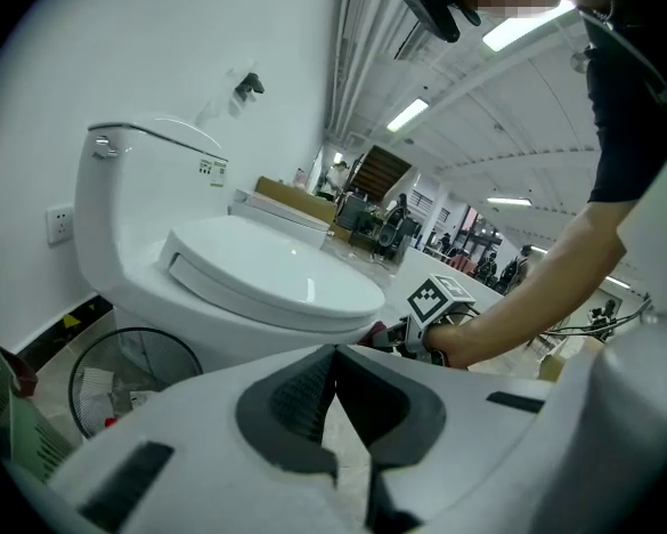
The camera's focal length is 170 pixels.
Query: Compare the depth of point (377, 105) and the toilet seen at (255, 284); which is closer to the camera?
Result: The toilet seen at (255, 284).
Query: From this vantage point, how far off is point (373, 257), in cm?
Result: 374.1 cm.
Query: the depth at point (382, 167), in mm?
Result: 4426 mm.
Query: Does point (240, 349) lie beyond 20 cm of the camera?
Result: Yes.
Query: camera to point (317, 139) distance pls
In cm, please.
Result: 322.4 cm.
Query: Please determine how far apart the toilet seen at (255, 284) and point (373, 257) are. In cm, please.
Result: 367.2 cm.
